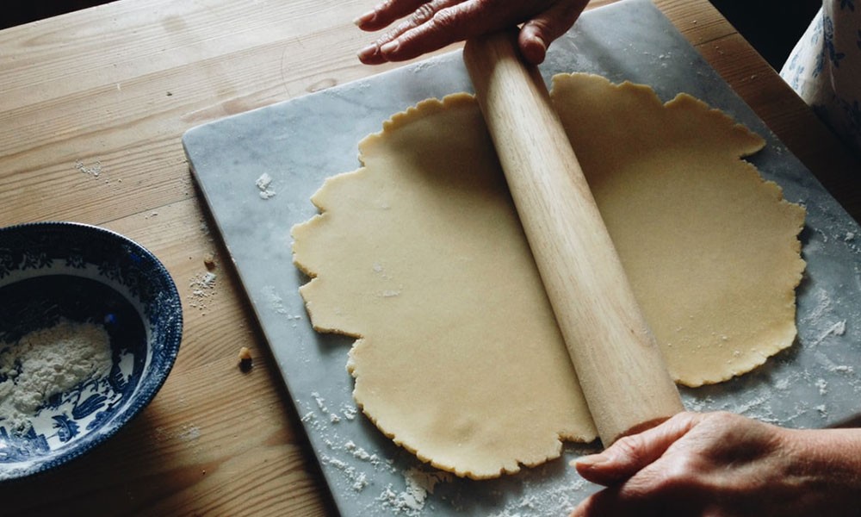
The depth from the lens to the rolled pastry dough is 0.751 m.
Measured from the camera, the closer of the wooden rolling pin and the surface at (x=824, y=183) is the wooden rolling pin.
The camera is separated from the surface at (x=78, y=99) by 0.850 m.
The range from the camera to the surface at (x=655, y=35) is 0.908 m.
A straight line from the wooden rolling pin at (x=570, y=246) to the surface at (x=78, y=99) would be 0.383 m long.
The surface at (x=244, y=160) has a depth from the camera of 0.811 m.
